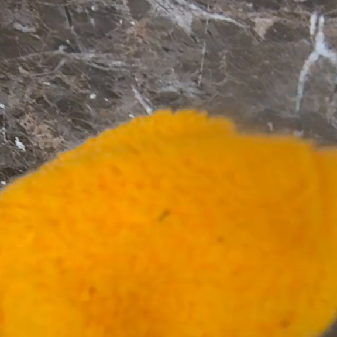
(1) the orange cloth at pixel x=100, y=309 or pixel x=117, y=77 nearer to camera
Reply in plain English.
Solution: Of the orange cloth at pixel x=100, y=309 and pixel x=117, y=77, nearest the camera position is the orange cloth at pixel x=100, y=309.
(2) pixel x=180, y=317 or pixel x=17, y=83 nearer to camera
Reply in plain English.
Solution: Of pixel x=180, y=317 and pixel x=17, y=83, nearest the camera position is pixel x=180, y=317.
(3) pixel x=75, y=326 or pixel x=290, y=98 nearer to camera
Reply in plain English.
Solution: Of pixel x=75, y=326 and pixel x=290, y=98, nearest the camera position is pixel x=75, y=326.
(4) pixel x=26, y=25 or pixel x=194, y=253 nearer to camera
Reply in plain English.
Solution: Of pixel x=26, y=25 and pixel x=194, y=253, nearest the camera position is pixel x=194, y=253.
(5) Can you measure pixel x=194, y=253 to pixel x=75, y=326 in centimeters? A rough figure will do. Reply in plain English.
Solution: In the real scene, pixel x=194, y=253 and pixel x=75, y=326 are separated by 2 centimetres, point to point.
